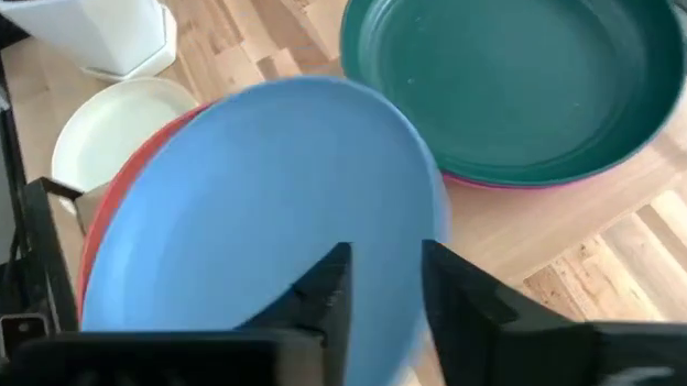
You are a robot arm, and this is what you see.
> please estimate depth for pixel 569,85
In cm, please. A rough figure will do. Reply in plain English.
I'd estimate 22 centimetres.
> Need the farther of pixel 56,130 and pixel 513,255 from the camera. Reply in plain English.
Probably pixel 56,130.
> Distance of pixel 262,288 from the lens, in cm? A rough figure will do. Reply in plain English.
About 20 centimetres from the camera.
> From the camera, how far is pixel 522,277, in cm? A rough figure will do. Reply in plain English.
Somewhere near 20 centimetres.
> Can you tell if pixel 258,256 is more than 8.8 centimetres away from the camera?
Yep
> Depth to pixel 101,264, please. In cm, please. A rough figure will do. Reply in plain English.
Roughly 19 centimetres from the viewpoint.
